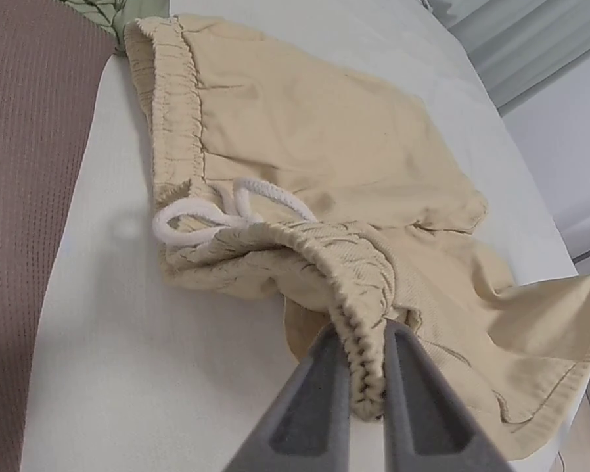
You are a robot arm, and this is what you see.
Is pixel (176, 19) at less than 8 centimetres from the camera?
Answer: No
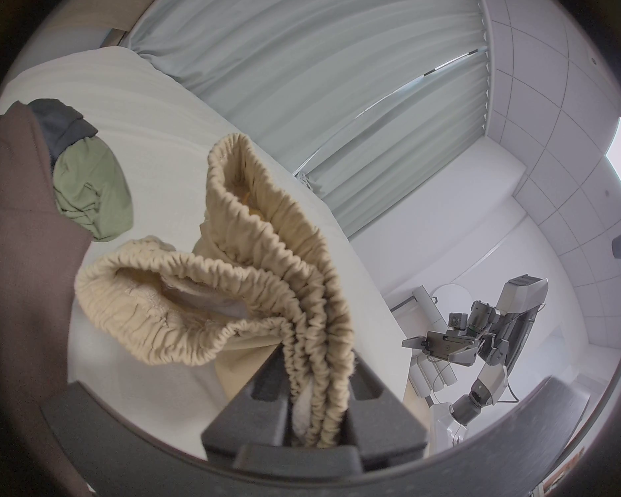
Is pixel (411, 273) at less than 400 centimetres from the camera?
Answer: Yes
